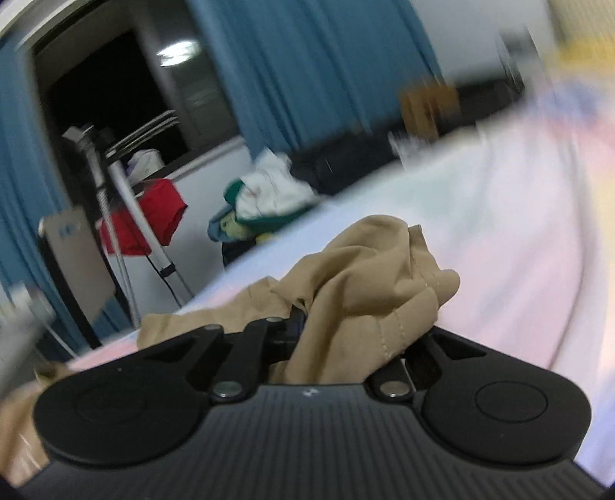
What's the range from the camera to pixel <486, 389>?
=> 0.05 m
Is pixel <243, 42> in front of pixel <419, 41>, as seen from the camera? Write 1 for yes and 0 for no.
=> 1
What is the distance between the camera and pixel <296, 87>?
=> 1.26 m
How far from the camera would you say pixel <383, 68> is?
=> 1.33 m
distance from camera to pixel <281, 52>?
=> 1.18 m
